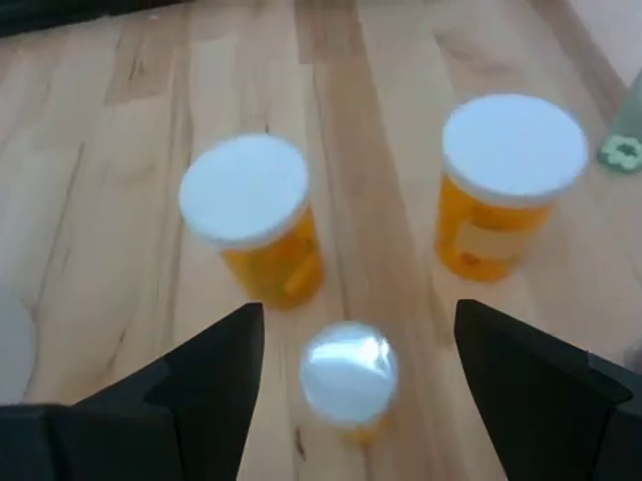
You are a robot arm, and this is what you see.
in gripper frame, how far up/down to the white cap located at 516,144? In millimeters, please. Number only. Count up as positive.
38

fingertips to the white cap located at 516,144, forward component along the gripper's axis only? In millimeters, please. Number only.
45

